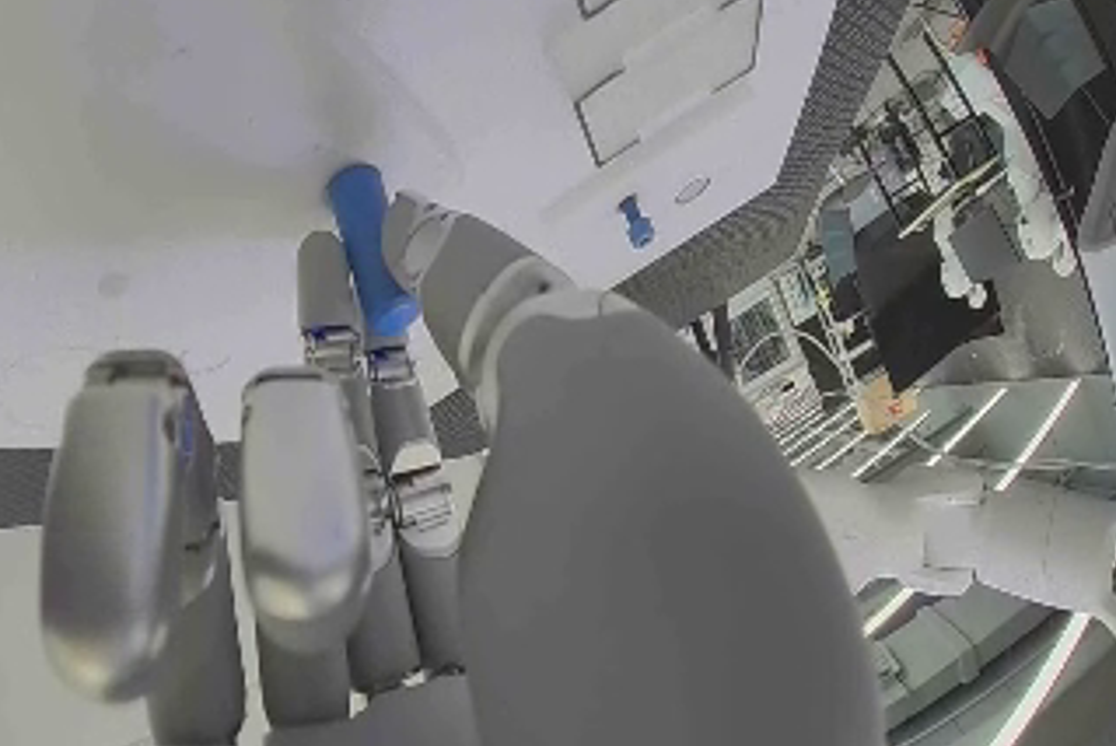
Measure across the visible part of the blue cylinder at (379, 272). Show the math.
True span ≈ 4.7 cm
Edge pixels: (348, 166), (398, 337)
Span in pixels = sqrt((398 - 348)^2 + (337 - 166)^2) = 178 px
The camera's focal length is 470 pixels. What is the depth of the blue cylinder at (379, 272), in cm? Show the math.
Depth = focal length * true span / span in pixels = 470 * 4.7 / 178 = 12.4 cm
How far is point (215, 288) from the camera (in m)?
0.155
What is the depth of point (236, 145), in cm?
11.0
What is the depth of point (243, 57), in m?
0.090
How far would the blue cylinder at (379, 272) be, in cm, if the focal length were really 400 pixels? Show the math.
Depth = focal length * true span / span in pixels = 400 * 4.7 / 178 = 10.6 cm
